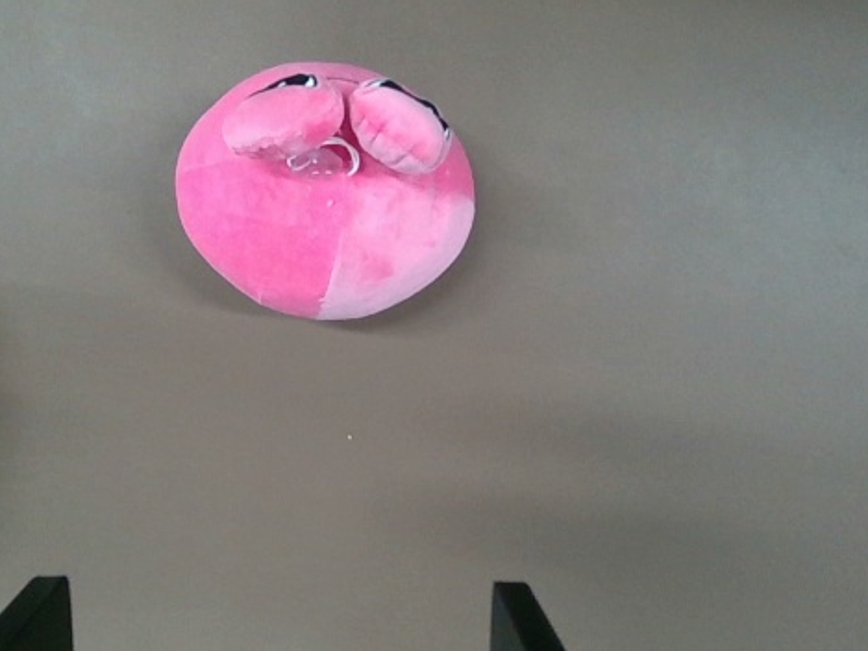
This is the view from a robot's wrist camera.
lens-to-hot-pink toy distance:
16 in
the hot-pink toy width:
7 in
